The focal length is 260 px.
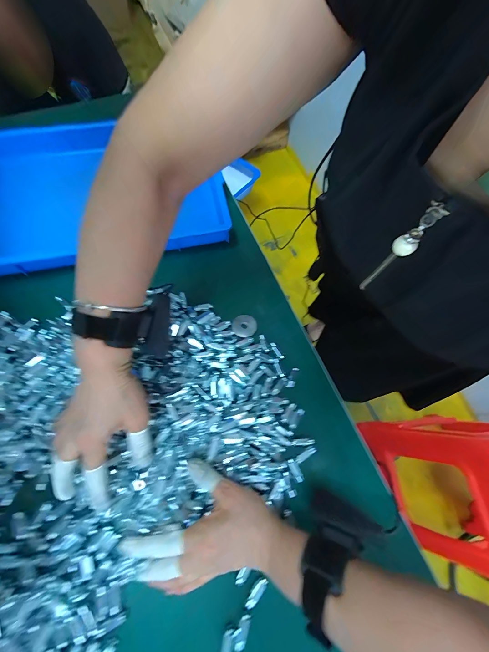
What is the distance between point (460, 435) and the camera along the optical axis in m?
0.717

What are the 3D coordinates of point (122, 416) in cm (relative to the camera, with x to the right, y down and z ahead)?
(-12.0, 8.9, 25.9)

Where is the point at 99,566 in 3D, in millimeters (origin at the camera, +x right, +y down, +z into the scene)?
(-158, 261, 285)

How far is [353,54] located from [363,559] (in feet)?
1.293

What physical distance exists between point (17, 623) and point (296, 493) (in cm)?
30.3

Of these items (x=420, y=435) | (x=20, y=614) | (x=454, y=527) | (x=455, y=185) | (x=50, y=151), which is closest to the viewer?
(x=455, y=185)

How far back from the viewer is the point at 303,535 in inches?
9.45

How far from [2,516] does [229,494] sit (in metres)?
0.269

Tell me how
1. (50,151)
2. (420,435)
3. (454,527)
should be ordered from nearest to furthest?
(50,151) → (420,435) → (454,527)

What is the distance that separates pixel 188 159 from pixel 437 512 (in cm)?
145.7

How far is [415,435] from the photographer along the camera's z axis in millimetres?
898

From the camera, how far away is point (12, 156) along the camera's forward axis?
48.7cm

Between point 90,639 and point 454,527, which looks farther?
point 454,527

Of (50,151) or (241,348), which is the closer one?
(241,348)

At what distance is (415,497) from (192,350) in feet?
4.036

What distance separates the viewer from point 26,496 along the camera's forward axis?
0.312 m

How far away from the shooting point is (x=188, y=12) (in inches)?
67.82

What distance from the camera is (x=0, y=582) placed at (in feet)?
0.919

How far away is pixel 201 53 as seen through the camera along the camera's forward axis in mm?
170

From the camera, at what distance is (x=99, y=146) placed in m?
0.520

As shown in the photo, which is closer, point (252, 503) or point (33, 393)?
point (252, 503)

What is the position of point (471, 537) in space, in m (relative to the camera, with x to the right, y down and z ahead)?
(0.869, 0.810, 1.006)

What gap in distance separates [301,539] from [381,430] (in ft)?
3.004
